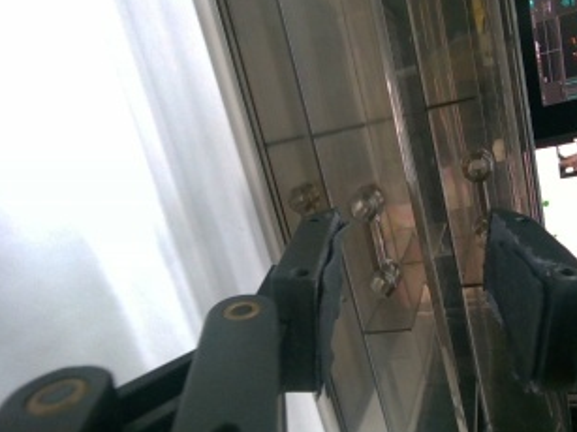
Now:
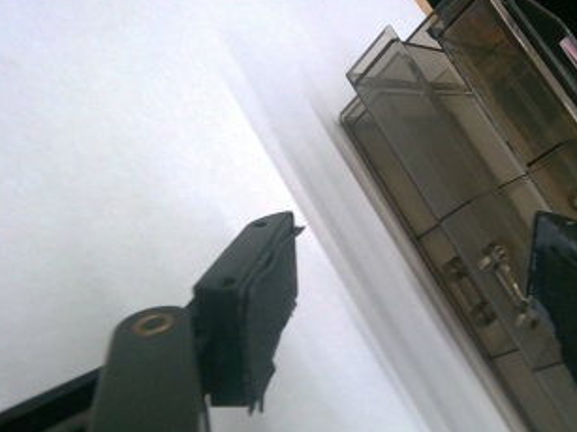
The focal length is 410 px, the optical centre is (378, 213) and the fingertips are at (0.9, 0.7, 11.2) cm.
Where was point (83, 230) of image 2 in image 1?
out of view
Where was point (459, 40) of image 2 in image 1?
out of view
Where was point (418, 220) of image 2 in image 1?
[276, 124]
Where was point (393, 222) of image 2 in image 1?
[239, 113]
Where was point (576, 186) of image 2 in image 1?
[471, 153]
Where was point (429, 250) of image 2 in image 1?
[275, 165]
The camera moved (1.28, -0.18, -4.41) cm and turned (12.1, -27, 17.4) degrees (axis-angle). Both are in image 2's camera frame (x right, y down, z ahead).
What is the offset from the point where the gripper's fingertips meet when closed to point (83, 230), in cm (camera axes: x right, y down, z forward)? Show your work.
Match in image 1: out of view, so can't triangulate
Depth ≈ 12.0 cm
Right of the camera = (x - centre x) · depth / focal length = (83 - 378) · 12.0 / 410 = -8.6 cm
Down from the camera = (y - centre y) · depth / focal length = (230 - 213) · 12.0 / 410 = 0.5 cm
From the fingertips = (right, down, depth) - fingertips = (-8.6, 0.5, 12.0) - (0.9, 0.7, 11.2) = (-9.5, -0.2, 0.8) cm
Between the fingers? no
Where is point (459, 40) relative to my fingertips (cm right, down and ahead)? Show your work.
Match in image 1: out of view, so can't triangulate
Depth ≈ 18.2 cm
Right of the camera = (x - centre x) · depth / focal length = (459 - 378) · 18.2 / 410 = 3.6 cm
Down from the camera = (y - centre y) · depth / focal length = (40 - 213) · 18.2 / 410 = -7.7 cm
From the fingertips = (right, down, depth) - fingertips = (3.6, -7.7, 18.2) - (0.9, 0.7, 11.2) = (2.7, -8.4, 7.0) cm
Between the fingers? no
